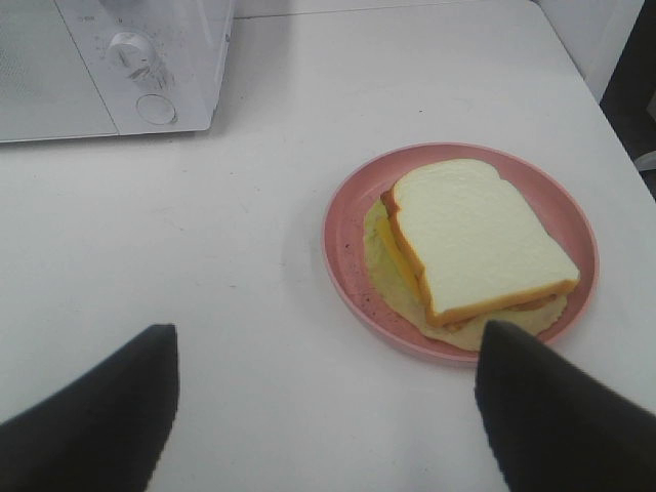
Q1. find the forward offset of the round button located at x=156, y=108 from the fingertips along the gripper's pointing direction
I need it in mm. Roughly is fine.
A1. Depth-wise, along the approach, the round button located at x=156, y=108 lies in front of the fingers by 408 mm.

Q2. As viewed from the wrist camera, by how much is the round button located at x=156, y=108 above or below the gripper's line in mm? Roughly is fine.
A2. Measured in the wrist cam image, the round button located at x=156, y=108's vertical distance from the end effector's aim line is 1 mm up.

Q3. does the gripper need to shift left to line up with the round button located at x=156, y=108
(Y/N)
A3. Y

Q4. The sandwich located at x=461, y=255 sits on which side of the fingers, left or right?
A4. To bring the tool in line with the sandwich located at x=461, y=255, nudge it right.

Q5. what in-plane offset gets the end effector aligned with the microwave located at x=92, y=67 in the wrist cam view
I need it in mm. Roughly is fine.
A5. Before approaching the microwave located at x=92, y=67, the arm must first move 203 mm to the left and 40 mm up.

